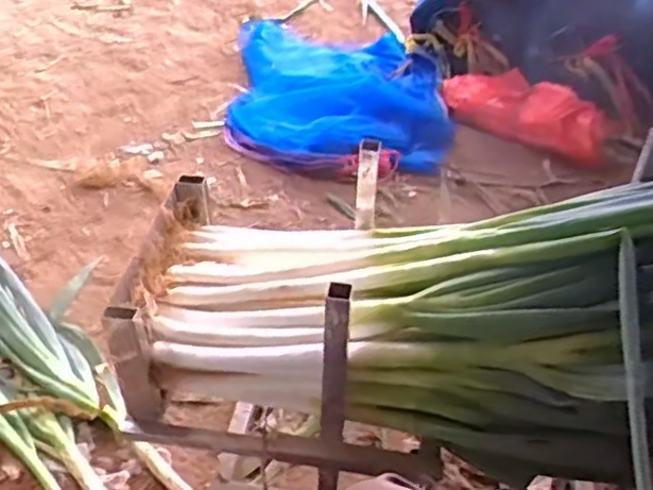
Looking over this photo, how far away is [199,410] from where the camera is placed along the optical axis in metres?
1.047

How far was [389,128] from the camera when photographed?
143.8 cm

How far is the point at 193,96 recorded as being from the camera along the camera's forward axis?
1.707 meters

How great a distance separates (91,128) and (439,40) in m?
0.824

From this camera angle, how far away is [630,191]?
0.670m

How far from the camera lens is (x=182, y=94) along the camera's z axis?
5.664ft

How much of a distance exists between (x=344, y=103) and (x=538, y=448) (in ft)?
3.125

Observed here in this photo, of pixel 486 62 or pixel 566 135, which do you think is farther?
pixel 486 62

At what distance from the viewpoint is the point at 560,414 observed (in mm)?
693

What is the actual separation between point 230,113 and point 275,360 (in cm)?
95.3

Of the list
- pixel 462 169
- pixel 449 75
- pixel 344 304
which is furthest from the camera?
pixel 449 75

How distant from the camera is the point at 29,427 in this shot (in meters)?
1.023

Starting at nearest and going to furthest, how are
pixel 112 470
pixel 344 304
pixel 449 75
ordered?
pixel 344 304, pixel 112 470, pixel 449 75

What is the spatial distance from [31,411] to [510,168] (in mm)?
931

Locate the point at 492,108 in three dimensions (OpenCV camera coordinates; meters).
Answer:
(0.337, -0.277, 1.426)

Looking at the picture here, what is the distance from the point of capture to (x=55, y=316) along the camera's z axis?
1.212 m

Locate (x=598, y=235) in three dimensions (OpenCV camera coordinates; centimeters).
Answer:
(24.9, -0.9, 64.1)

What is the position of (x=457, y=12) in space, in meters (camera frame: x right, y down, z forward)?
(0.281, -0.500, 1.508)

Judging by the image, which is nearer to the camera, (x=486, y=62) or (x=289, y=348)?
(x=289, y=348)

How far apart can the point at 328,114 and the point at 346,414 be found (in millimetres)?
838

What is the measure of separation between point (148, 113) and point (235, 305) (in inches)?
38.12

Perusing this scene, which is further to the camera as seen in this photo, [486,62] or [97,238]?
[486,62]

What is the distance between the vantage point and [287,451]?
31.64 inches
